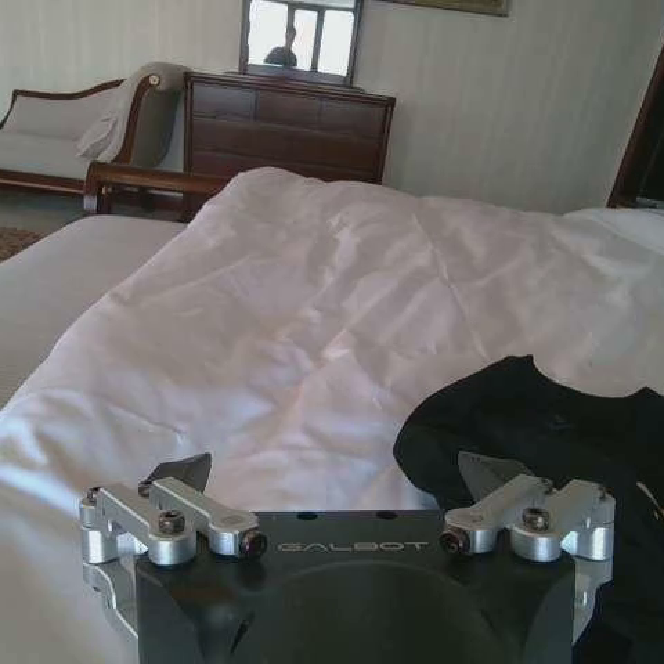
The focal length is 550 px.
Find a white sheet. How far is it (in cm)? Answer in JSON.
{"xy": [281, 338], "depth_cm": 64.6}
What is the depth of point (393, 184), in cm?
354.2
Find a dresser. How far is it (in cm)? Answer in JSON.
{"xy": [324, 132], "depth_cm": 299.1}
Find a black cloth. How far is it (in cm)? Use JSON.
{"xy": [502, 421], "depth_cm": 50.6}
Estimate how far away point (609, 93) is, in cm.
327.5
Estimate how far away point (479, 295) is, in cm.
85.0
